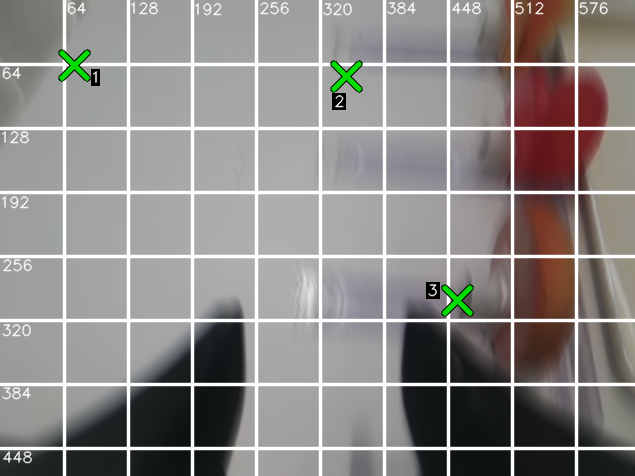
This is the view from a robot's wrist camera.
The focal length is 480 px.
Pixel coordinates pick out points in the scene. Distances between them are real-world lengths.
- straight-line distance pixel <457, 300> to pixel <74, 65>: 17 inches.
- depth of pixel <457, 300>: 12 inches.
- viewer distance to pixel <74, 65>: 19 inches.
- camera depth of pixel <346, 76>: 18 inches.
